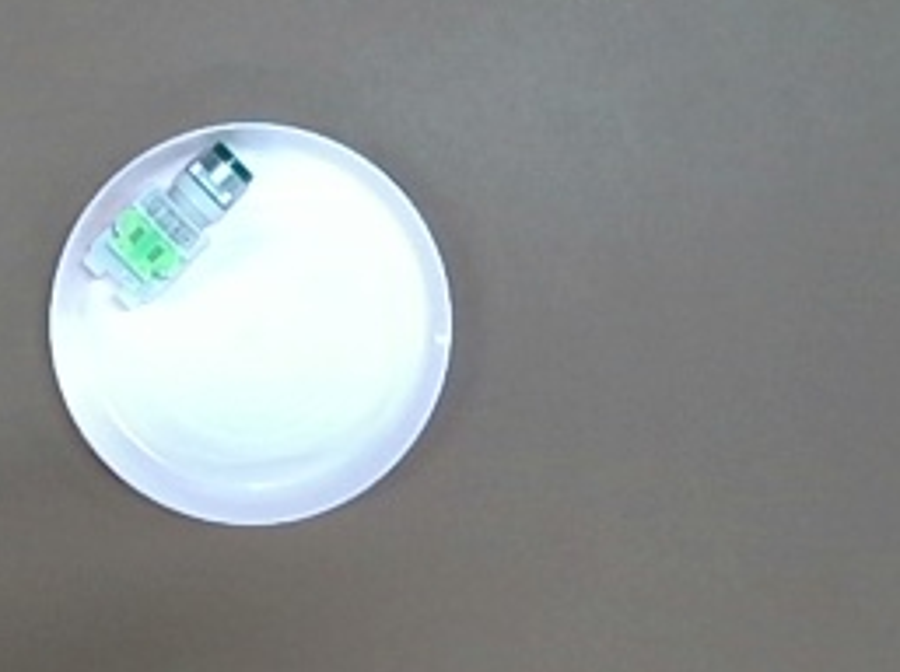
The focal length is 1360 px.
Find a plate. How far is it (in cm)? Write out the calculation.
Location: (250, 397)
Endpoints: (50, 323), (450, 323)
Size in the image = 450 - 50 = 400 px
Actual size ≈ 18.5 cm
Depth = focal length * actual size / size in the image = 1360 * 18.5 / 400 = 62.9 cm
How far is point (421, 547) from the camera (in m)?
0.653
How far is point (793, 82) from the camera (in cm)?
62.3
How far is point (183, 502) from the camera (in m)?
0.640
